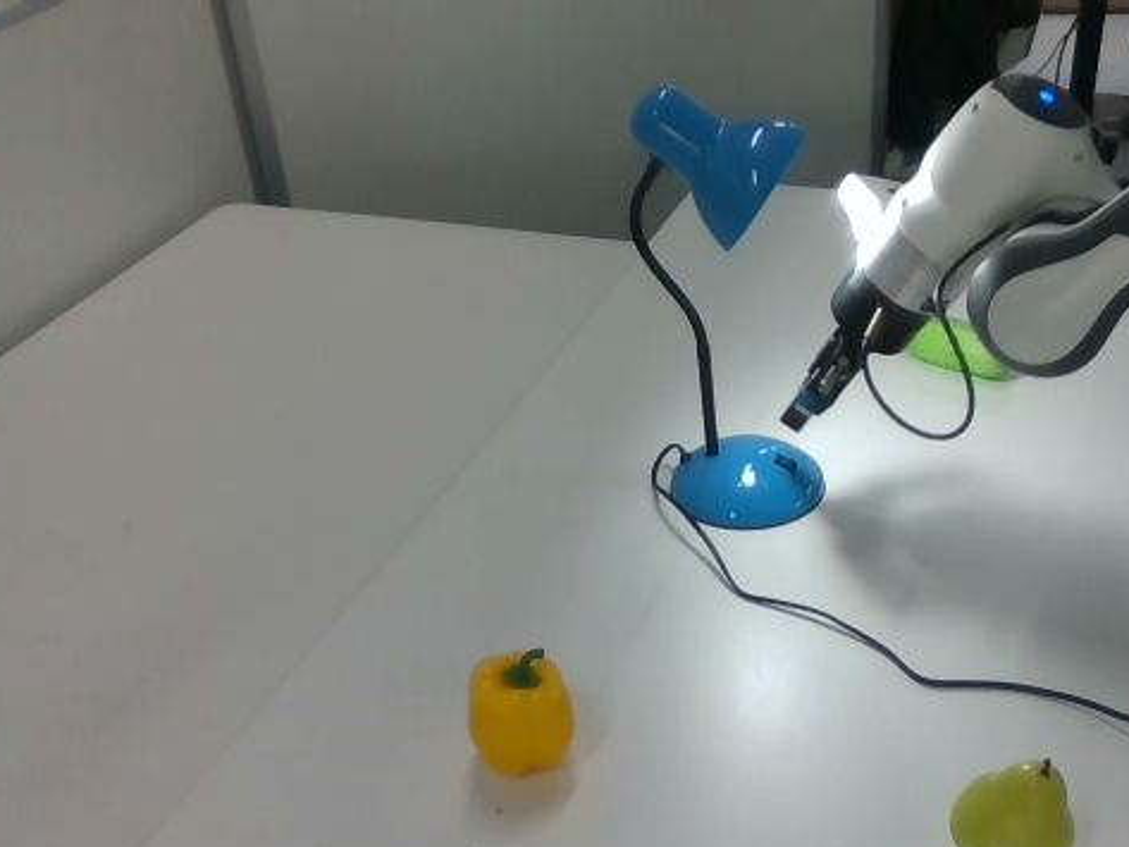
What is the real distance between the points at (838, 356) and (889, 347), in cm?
4.1
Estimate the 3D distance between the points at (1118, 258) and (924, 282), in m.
0.179
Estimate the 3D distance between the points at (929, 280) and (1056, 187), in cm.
11.3
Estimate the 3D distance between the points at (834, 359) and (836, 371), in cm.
1.0
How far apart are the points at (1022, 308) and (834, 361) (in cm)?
22.1
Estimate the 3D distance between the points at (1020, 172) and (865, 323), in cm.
17.6
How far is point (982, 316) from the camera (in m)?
1.012
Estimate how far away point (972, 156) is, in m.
1.029
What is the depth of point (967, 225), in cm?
105.9
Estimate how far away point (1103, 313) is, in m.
0.975
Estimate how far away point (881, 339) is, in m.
1.153
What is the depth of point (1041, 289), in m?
0.975
